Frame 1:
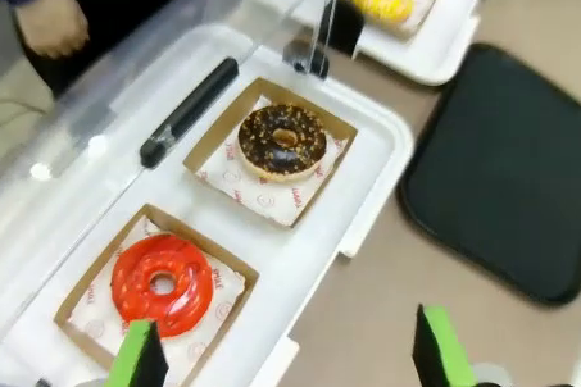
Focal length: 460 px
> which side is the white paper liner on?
left
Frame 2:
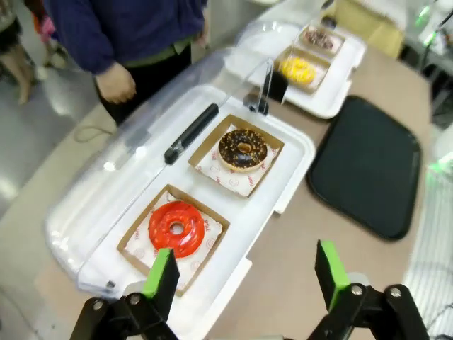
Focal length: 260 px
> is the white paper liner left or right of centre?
left
